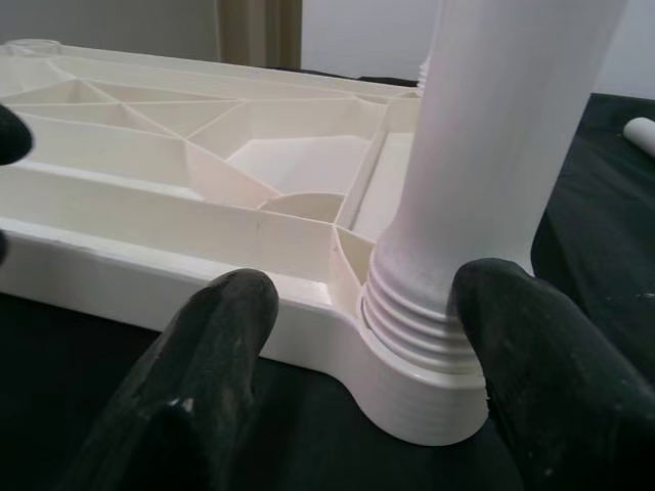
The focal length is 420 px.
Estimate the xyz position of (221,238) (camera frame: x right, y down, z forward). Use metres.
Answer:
(-0.038, 0.000, 0.148)

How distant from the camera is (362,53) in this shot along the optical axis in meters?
0.465

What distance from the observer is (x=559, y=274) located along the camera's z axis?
0.188 metres

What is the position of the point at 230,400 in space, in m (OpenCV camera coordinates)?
(-0.015, 0.025, 0.064)

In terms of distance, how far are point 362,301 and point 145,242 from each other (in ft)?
0.280

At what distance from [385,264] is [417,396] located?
3.6cm

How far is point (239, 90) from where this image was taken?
334 mm

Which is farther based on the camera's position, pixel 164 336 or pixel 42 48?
pixel 42 48

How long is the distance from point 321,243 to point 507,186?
0.216 ft

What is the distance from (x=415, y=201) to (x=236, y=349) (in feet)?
0.182

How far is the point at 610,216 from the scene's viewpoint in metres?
0.244

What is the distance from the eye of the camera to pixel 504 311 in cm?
7.6

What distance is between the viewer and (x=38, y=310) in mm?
154

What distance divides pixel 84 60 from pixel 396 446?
15.77 inches

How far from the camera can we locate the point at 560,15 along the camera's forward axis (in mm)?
72

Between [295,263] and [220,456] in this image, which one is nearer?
[220,456]

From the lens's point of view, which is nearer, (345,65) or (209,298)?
(209,298)

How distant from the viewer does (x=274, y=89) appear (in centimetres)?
33.2

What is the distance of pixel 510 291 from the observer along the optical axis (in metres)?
0.078

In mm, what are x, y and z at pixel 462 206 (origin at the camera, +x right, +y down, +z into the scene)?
(30, -8, 92)

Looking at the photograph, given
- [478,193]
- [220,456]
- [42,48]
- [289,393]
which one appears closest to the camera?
[220,456]

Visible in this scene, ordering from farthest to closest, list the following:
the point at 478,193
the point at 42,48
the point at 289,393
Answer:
1. the point at 42,48
2. the point at 289,393
3. the point at 478,193

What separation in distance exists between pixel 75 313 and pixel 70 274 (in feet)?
0.060
